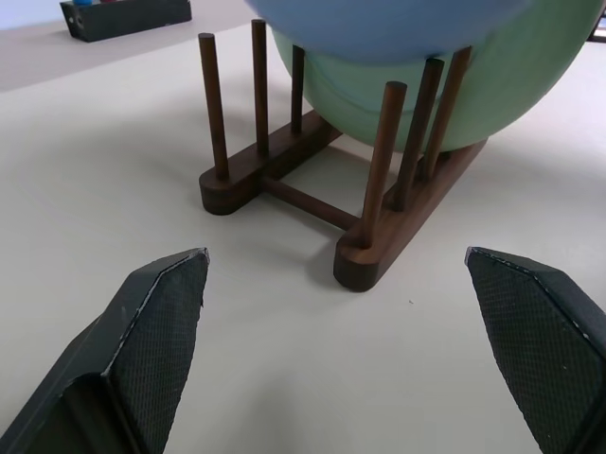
1. I'd like the distance from the camera to point <574, 29>. [cm] Reply in plain English.
It's 16.4 centimetres away.
2. Of point <355, 23> and point <277, 236>, which lies nearer to the camera? Reply in plain English.
I'd say point <355, 23>.
3. How far into the scene is point <448, 60>, counting from the camera, in cm? Reply in plain English.
It's roughly 18.6 centimetres from the lens.
